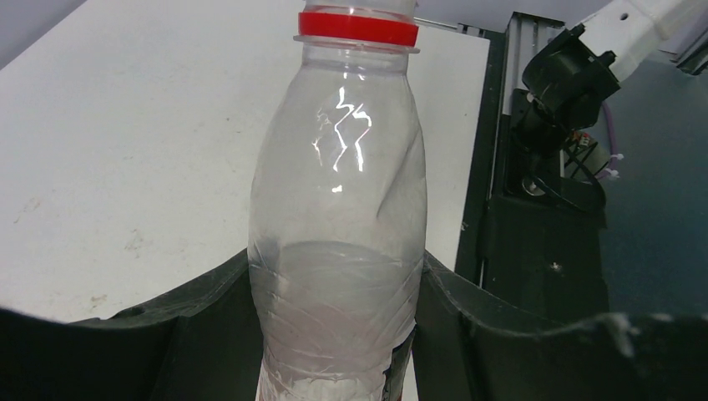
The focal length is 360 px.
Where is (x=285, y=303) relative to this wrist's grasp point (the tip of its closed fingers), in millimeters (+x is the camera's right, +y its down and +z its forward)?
(-13, 10, -50)

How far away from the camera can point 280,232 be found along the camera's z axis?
0.095m

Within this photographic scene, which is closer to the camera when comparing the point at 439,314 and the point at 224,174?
the point at 439,314

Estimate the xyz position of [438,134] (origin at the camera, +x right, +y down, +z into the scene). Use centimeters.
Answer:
(12.2, -9.8, 50.6)

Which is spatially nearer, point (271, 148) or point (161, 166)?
point (271, 148)

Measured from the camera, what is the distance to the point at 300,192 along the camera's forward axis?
3.61 inches

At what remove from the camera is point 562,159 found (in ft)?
1.614

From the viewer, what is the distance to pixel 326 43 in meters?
0.088

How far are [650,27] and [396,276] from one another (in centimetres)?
39.9

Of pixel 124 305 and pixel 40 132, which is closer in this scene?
pixel 124 305

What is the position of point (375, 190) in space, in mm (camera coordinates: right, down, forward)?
(6, -4, 92)

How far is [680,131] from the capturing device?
1.744 ft

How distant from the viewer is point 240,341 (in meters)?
0.099

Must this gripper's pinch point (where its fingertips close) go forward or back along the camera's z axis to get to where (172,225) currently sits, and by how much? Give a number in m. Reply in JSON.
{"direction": "forward", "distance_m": 0.267}

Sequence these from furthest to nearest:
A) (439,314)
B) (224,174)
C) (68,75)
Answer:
(68,75) → (224,174) → (439,314)

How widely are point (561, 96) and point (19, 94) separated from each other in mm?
708

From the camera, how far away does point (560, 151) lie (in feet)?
1.613

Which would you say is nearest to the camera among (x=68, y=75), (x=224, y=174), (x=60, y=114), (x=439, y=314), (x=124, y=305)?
(x=439, y=314)

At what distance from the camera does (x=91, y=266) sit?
0.387m

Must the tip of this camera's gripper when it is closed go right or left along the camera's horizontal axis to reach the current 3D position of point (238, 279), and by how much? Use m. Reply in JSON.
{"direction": "left", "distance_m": 0.026}

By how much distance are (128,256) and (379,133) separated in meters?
0.401

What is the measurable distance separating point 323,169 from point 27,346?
0.063 m

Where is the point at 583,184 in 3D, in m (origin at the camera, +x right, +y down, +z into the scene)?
(0.302, -0.027, 0.467)

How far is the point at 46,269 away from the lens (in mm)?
383

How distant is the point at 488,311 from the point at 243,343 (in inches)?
2.67

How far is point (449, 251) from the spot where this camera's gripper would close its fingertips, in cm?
29.3

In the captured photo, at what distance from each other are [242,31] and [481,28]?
43.6 cm
